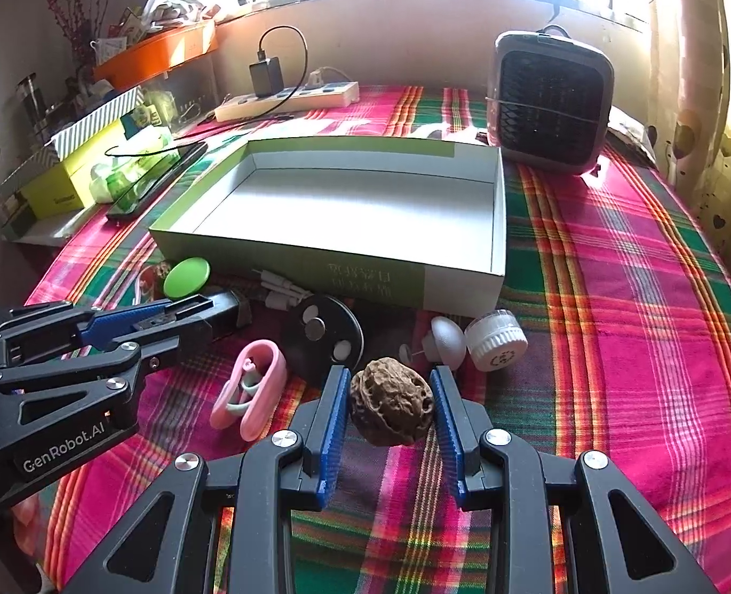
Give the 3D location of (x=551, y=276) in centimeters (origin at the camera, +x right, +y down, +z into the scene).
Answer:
(11.6, -1.2, 18.1)

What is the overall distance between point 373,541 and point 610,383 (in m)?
0.14

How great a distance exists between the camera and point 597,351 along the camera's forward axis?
0.14 metres

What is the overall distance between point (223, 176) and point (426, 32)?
454 millimetres

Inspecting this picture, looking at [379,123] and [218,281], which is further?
[379,123]

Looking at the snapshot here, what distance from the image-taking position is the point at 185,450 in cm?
13.5

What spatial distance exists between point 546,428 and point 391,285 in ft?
0.34

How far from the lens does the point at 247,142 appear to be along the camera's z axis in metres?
0.29

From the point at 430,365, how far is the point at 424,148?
0.18 meters

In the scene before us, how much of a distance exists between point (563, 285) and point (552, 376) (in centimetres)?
6.6

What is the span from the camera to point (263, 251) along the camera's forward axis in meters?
0.18

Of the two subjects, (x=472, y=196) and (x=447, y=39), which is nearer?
(x=472, y=196)

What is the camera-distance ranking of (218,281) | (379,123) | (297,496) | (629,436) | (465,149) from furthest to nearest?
(379,123), (465,149), (218,281), (629,436), (297,496)

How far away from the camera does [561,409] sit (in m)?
0.13

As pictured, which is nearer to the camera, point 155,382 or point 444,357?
point 444,357

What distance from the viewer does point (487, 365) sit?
141 mm

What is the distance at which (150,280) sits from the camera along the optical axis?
198 mm

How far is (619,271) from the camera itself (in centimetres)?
17.7

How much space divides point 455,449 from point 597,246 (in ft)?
0.67

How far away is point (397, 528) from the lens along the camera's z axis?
0.11 metres

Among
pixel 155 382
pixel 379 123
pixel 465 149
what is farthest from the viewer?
pixel 379 123

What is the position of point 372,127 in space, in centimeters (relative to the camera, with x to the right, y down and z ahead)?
(0.6, -20.0, 35.4)

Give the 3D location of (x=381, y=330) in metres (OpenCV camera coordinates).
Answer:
(0.008, 0.018, 0.172)
